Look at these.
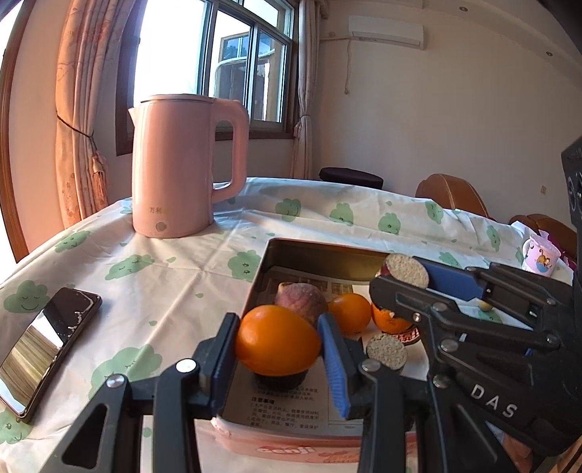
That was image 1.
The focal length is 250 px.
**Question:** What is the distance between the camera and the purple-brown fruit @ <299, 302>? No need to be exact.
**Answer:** ~17 cm

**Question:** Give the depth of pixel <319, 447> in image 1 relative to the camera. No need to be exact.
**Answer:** ~8 cm

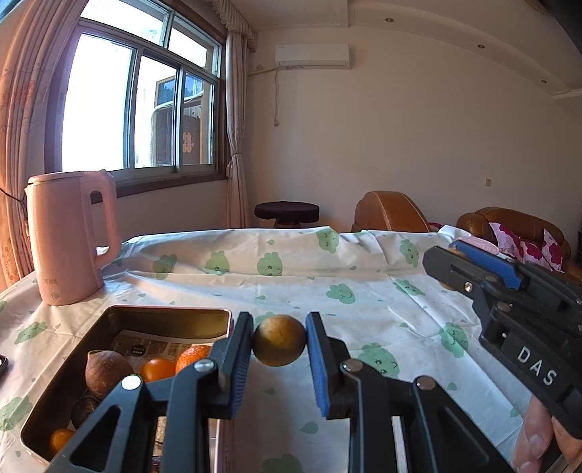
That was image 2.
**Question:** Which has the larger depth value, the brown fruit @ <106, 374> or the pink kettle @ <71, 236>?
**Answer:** the pink kettle

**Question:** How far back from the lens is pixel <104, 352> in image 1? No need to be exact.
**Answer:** ~14 cm

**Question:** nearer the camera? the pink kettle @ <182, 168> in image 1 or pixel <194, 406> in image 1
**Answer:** pixel <194, 406> in image 1

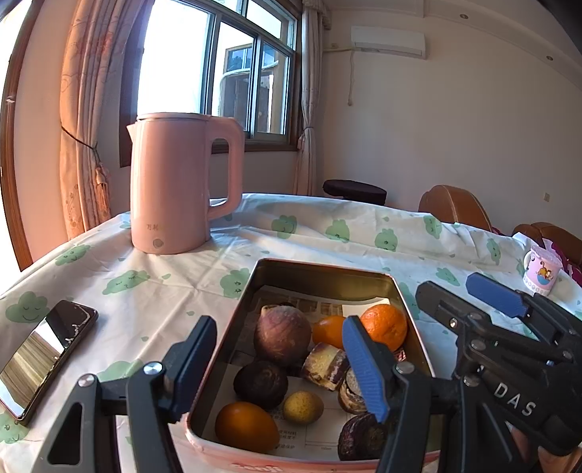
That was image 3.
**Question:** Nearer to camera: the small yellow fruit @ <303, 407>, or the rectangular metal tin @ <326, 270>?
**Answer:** the small yellow fruit

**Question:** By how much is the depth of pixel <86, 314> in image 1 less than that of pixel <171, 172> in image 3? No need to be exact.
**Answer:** 15 cm

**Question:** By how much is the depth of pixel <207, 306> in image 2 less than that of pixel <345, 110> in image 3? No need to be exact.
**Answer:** 202 cm

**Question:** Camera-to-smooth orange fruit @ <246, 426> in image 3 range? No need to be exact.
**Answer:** ~10 cm

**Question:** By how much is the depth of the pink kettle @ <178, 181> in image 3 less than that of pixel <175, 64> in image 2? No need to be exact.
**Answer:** 108 cm

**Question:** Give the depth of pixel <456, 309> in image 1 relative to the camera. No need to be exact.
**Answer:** ~9 cm

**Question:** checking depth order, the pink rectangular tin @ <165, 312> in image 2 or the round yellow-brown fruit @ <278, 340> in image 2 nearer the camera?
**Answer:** the round yellow-brown fruit

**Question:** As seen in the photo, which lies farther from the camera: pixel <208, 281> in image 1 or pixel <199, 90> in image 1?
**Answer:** pixel <199, 90> in image 1

